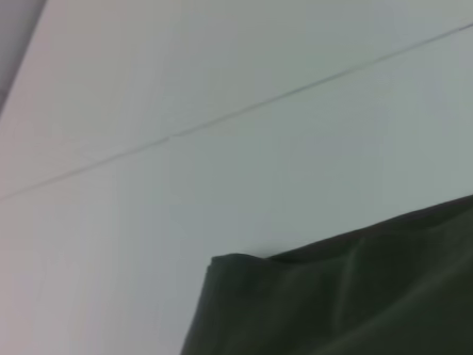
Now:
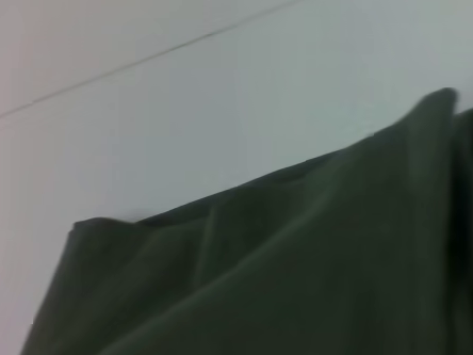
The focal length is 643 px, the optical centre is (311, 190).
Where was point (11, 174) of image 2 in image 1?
[150, 201]
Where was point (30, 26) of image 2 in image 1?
[162, 61]
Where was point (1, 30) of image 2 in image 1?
[135, 64]
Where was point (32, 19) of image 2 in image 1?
[164, 55]
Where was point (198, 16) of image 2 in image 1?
[327, 54]
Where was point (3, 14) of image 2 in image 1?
[136, 49]
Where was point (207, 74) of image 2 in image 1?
[337, 110]
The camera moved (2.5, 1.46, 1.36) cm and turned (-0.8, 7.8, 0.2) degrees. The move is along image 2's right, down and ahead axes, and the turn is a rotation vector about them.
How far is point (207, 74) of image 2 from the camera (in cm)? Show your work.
Same point in image 1: (337, 110)
Lens distortion: small
With the camera's turn undone = (337, 110) rotated by (0.8, -7.8, -0.2) degrees = (249, 101)
Parallax in x = 249 - 207 = 42 px
Pixels from centre = 249 - 311 = -62 px
Depth = (focal length * move right - pixels from centre * move ahead) / parallax = (643 * 2.5 - (-62) * 1.36) / 42 = (1607.5 - (-84.32)) / 42 = 1691.82 / 42 = 40.3 cm
